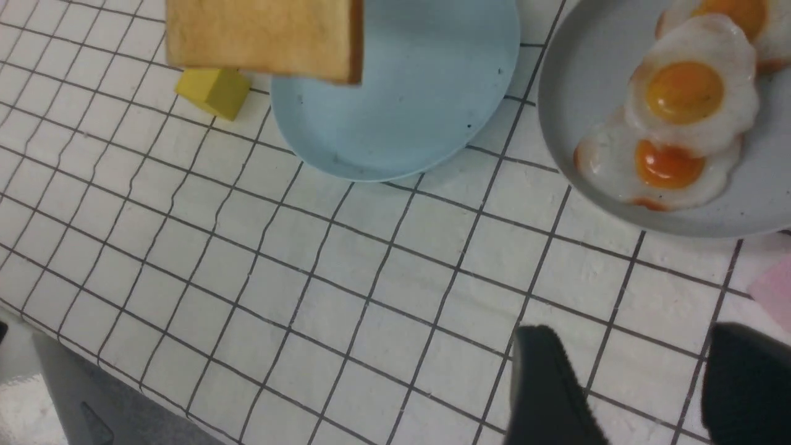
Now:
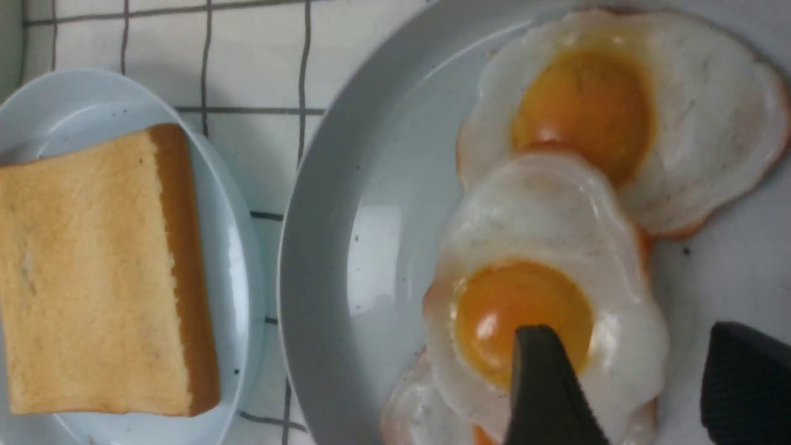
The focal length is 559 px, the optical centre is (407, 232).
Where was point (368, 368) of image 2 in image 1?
[571, 126]
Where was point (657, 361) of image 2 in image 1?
[752, 112]
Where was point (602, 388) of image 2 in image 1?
[722, 121]
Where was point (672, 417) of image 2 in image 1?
[747, 157]
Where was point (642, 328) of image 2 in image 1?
[748, 96]
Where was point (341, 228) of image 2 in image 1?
[576, 53]
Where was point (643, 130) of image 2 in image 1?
[761, 21]
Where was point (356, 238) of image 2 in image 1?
[579, 59]
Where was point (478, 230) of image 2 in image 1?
[672, 46]
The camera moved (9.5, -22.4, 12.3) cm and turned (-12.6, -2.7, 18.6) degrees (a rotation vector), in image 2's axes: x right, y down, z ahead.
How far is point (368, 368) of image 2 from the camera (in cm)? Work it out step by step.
Same point in image 1: (571, 126)
Lens distortion: small
Corrected for the turn = (571, 126) rotated by (12.6, 2.7, -18.6) degrees = (546, -67)
Shift in y = -67 - 368 = -435 px
Pixels from centre = -67 - 232 = -299 px
Depth = (focal length × move down - pixels from centre × move ahead) / shift = (559 × (-22.4) - (-299) × 12.3) / (-435) = (-12521.6 - (-3677.7)) / (-435) = -8843.9 / (-435) = 20.3 cm
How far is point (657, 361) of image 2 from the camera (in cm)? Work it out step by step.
Same point in image 1: (752, 112)
Lens distortion: small
Corrected for the turn = (752, 112) rotated by (12.6, 2.7, -18.6) degrees = (741, -157)
Shift in y = -157 - 361 = -518 px
Pixels from centre = -157 - 232 = -389 px
Depth = (focal length × move down - pixels from centre × move ahead) / shift = (559 × (-22.4) - (-389) × 12.3) / (-518) = (-12521.6 - (-4784.7)) / (-518) = -7736.9 / (-518) = 14.9 cm
